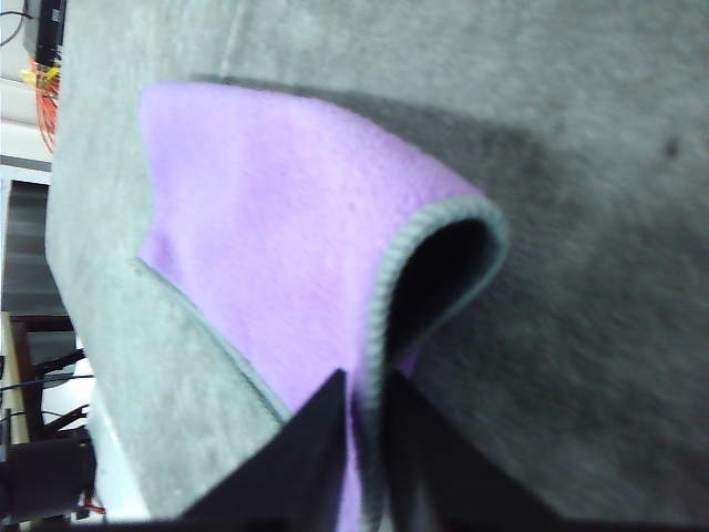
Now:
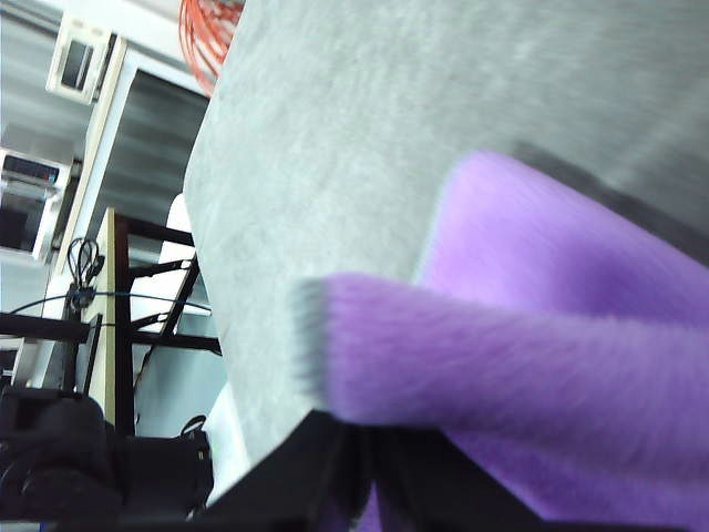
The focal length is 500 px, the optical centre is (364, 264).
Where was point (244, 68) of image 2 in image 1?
[67, 125]
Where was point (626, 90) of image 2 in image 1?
[220, 19]
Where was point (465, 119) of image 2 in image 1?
[171, 80]
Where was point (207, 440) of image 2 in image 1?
[88, 433]
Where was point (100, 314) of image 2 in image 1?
[8, 408]
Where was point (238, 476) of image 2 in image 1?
[108, 439]
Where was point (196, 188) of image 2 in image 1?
[53, 239]
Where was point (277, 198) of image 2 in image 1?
[98, 208]
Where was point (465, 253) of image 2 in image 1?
[163, 154]
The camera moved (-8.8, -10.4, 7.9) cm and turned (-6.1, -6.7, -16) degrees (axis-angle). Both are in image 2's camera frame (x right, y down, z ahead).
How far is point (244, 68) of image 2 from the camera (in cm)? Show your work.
Match in image 1: (67, 125)
Lens distortion: small
With the camera's turn undone = (67, 125) rotated by (6.1, 6.7, 16) degrees = (185, 7)
Parallax in y = 7 - 68 = -61 px
Pixels from centre = 7 - 264 = -257 px
Depth = (focal length * move down - pixels from centre * move ahead) / parallax = (500 * (-10.4) - (-257) * 7.9) / (-61) = (-5200 - (-2030.3)) / (-61) = -3169.7 / (-61) = 52.0 cm
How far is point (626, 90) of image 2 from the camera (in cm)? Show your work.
Match in image 1: (220, 19)
Lens distortion: small
With the camera's turn undone = (220, 19) rotated by (6.1, 6.7, 16) degrees = (357, -69)
Parallax in x = 357 - 626 = -269 px
Pixels from centre = 357 - 364 = -7 px
Depth = (focal length * move right - pixels from centre * move ahead) / parallax = (500 * (-8.8) - (-7) * 7.9) / (-269) = (-4400 - (-55.3)) / (-269) = -4344.7 / (-269) = 16.2 cm
